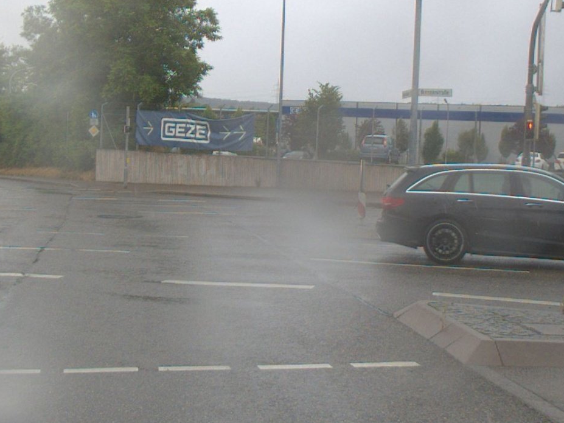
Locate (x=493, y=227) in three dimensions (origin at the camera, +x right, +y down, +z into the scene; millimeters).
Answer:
(3090, 222, 14802)

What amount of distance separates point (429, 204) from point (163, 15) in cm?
3578

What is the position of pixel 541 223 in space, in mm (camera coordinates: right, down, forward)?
(3732, 159, 14605)

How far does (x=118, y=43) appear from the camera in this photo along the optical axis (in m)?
48.6

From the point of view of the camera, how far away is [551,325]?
28.0 ft

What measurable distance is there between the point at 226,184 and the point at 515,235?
27429 mm

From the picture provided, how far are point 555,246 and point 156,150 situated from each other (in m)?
36.0

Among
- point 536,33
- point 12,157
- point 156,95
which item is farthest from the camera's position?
point 12,157

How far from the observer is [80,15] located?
4848 centimetres

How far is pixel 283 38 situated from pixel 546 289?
92.1 ft

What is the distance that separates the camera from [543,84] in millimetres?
32524

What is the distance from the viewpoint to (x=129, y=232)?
18547 mm

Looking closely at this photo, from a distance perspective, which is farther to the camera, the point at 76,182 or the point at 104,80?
the point at 104,80

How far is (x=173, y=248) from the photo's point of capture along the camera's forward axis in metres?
16.0

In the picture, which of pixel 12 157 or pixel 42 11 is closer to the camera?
pixel 42 11

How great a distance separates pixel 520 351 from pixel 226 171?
34240 millimetres

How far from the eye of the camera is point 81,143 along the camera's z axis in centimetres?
5072

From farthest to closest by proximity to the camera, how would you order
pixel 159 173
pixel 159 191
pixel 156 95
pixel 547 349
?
pixel 156 95 → pixel 159 173 → pixel 159 191 → pixel 547 349

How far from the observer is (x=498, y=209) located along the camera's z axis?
14708mm

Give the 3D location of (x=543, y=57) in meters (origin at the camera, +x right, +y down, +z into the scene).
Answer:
(8.25, -4.67, 31.66)

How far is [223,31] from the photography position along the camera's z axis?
167ft

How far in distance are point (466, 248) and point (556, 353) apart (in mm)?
7187

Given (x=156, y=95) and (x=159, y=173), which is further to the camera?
(x=156, y=95)
